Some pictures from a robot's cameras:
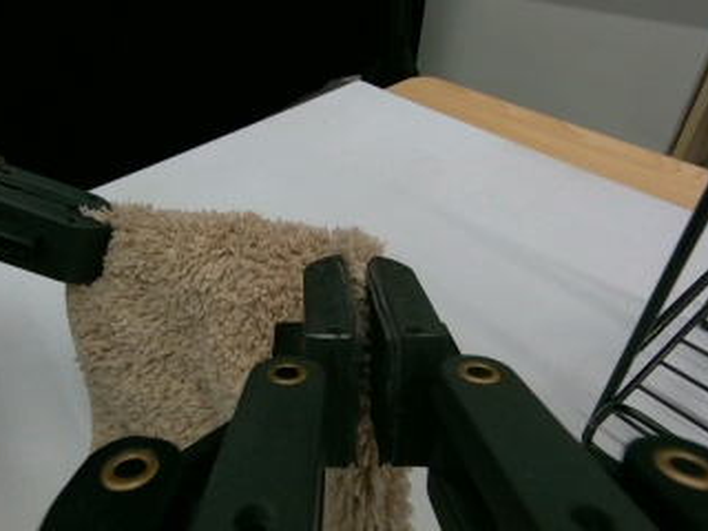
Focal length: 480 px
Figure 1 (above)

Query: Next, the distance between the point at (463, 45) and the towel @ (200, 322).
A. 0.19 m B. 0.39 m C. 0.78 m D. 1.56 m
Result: D. 1.56 m
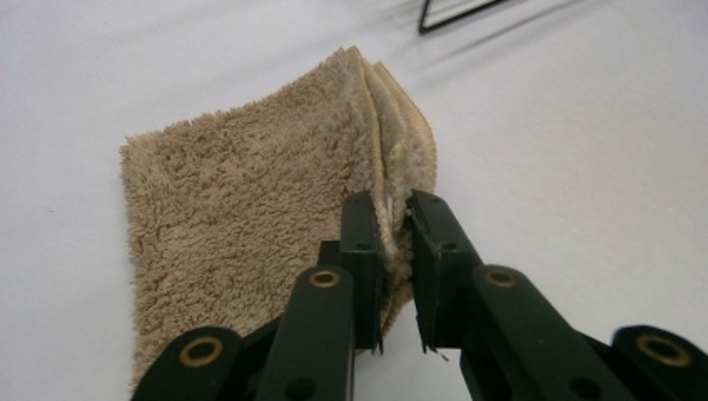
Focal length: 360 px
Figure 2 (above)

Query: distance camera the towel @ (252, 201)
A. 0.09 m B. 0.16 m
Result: B. 0.16 m
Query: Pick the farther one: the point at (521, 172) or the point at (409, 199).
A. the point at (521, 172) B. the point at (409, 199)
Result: A. the point at (521, 172)
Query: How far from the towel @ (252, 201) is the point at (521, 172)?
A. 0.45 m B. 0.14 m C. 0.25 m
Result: B. 0.14 m
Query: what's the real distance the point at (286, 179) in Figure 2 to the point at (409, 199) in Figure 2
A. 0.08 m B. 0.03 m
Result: A. 0.08 m
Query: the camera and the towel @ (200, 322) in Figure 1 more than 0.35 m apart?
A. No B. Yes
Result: A. No
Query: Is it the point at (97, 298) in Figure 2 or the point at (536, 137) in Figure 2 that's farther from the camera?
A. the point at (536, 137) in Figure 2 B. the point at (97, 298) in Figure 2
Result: A. the point at (536, 137) in Figure 2
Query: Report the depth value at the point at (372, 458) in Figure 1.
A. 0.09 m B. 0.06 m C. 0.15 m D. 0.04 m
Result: A. 0.09 m
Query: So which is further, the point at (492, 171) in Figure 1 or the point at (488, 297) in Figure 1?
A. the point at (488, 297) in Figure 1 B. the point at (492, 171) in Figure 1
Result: B. the point at (492, 171) in Figure 1
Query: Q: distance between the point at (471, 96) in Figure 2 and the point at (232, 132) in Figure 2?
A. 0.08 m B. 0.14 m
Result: B. 0.14 m
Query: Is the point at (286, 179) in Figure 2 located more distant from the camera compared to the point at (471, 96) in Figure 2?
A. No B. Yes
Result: A. No
